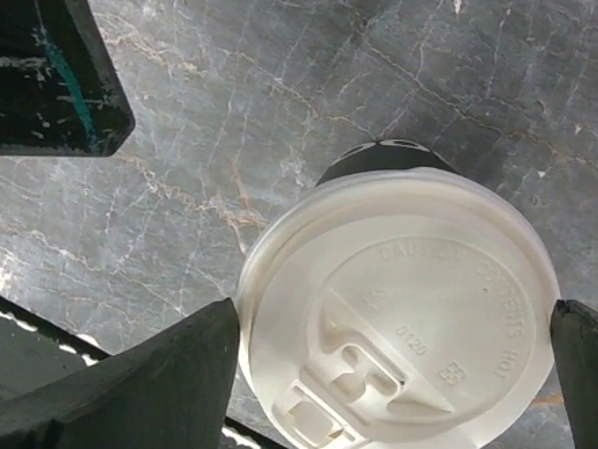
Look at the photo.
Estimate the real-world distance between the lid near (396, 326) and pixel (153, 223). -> It's about 158 millimeters.
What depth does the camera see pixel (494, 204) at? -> Around 139 millimeters.
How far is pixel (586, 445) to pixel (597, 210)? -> It's about 165 millimeters.
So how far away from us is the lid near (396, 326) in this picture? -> About 146 millimeters from the camera.
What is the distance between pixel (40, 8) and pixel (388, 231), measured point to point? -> I'd say 81 millimeters.
